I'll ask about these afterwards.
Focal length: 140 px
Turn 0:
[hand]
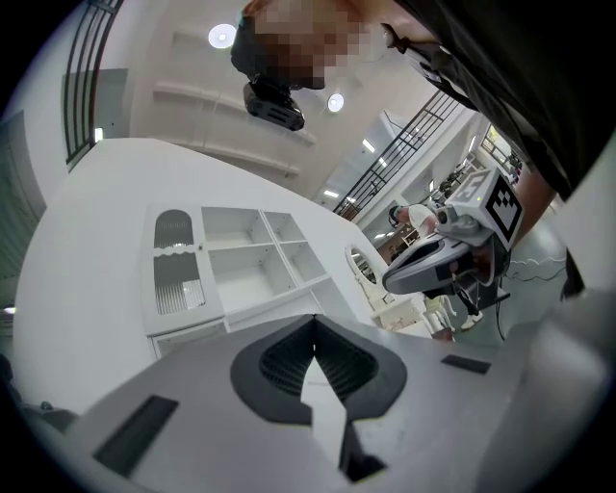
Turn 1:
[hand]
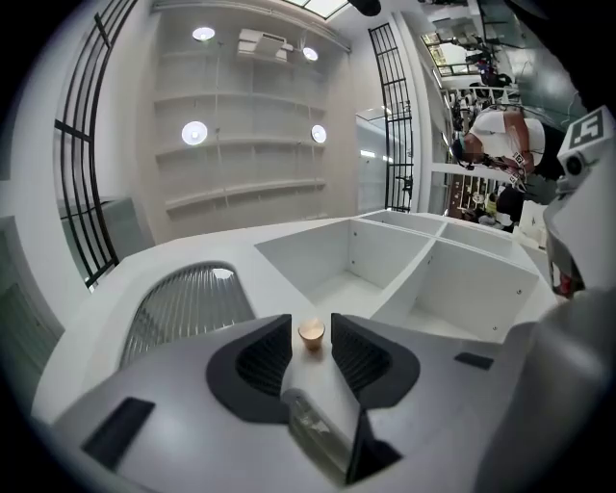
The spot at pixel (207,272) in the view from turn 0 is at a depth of 0.54 meters.
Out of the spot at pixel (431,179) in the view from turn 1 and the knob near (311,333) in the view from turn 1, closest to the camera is the knob near (311,333) in the view from turn 1.
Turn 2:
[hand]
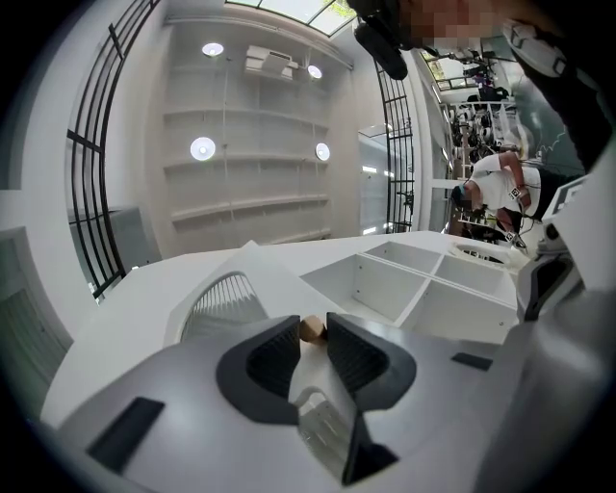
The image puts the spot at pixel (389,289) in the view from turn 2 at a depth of 0.53 meters.
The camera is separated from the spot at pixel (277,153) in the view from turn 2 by 3.95 meters.
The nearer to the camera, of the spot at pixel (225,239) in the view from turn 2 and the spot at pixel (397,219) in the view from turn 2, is the spot at pixel (225,239) in the view from turn 2.
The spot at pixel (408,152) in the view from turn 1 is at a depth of 3.38 meters.
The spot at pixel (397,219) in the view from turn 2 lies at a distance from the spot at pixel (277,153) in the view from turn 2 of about 4.48 meters.
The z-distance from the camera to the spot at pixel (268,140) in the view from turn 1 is 3.62 meters.
